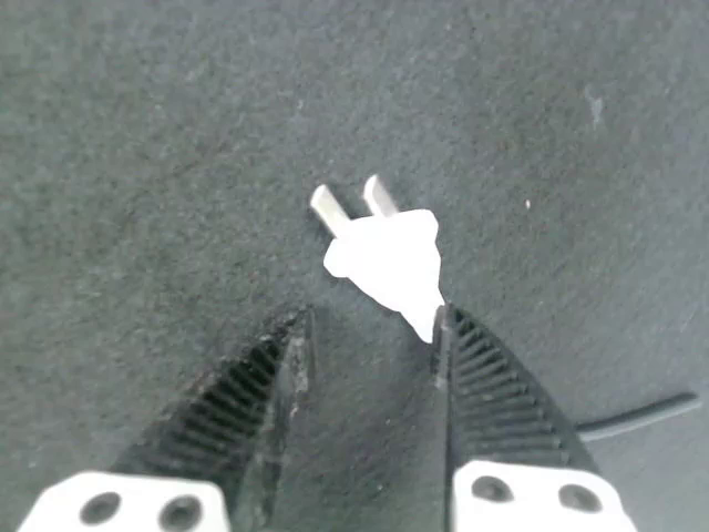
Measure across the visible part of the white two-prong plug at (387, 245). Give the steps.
Physical span ~ 2.4 cm
Endpoints: (357, 287), (413, 210)
Span in pixels = sqrt((413 - 357)**2 + (287 - 210)**2) = 95 px
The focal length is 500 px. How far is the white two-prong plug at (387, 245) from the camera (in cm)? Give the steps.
Distance = focal length * physical span / span in pixels = 500 * 2.4 / 95 = 12.6 cm
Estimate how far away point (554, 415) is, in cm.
9.5
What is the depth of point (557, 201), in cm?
13.8
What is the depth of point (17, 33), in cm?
8.5
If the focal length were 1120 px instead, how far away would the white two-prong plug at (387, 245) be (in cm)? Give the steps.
Distance = focal length * physical span / span in pixels = 1120 * 2.4 / 95 = 28.3 cm
